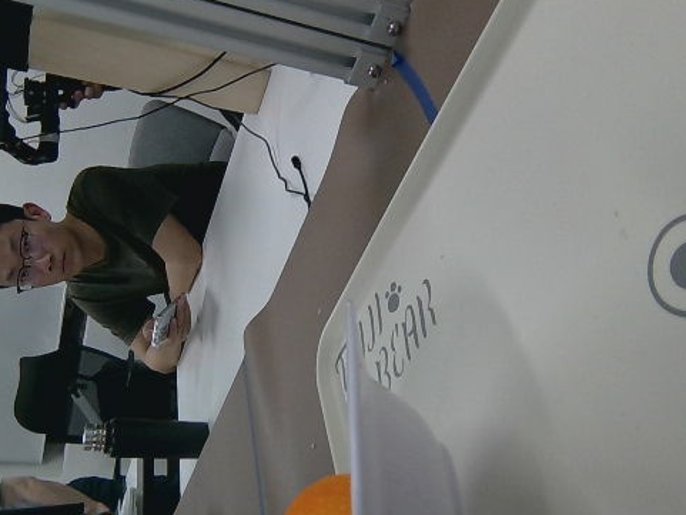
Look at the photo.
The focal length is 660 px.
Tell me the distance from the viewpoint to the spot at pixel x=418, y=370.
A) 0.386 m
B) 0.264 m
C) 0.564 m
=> A) 0.386 m
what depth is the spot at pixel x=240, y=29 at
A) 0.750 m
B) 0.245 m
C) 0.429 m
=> C) 0.429 m
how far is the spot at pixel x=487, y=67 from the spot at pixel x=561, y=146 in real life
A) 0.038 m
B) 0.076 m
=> B) 0.076 m
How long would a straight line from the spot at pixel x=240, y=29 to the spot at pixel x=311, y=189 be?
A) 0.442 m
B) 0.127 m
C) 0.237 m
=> A) 0.442 m
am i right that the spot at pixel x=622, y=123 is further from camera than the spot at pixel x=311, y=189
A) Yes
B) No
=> B) No
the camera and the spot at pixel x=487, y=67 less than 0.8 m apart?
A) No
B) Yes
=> B) Yes
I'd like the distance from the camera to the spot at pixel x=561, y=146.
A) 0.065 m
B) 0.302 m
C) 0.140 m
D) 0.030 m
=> B) 0.302 m
